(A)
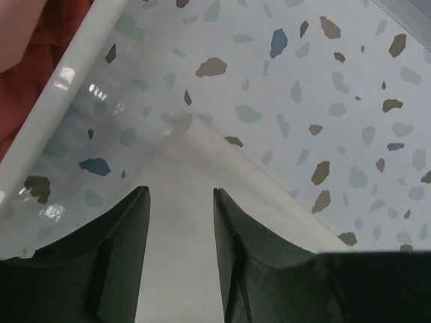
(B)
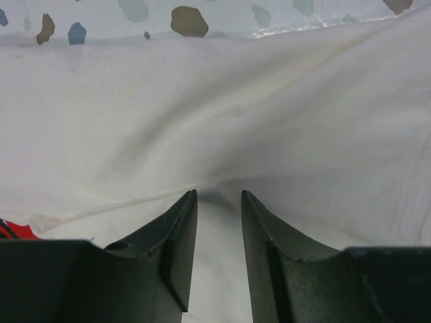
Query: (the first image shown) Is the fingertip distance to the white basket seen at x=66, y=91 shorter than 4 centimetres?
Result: No
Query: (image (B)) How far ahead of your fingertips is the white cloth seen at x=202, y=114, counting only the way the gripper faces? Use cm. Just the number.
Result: 4.0
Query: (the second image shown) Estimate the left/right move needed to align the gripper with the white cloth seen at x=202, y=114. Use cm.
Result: 0.9 to the left
